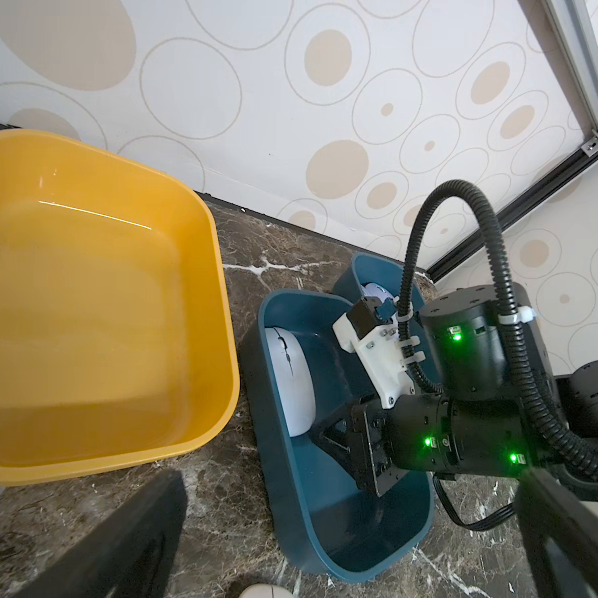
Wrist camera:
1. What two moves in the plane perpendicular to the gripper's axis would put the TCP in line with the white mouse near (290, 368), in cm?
It's 5.9 centimeters left and 12.9 centimeters down.
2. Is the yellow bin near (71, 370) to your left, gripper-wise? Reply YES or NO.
YES
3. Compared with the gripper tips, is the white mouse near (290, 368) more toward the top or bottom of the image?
The white mouse near (290, 368) is closer to the top edge than the gripper tips.
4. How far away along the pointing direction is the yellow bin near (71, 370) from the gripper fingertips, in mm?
It's 134 millimeters.
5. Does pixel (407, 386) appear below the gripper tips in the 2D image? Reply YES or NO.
NO.
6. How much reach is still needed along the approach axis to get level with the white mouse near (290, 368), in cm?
Approx. 21.8 centimeters.
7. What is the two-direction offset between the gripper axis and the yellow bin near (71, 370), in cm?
The gripper should go 20.2 centimeters left and 6.6 centimeters down.
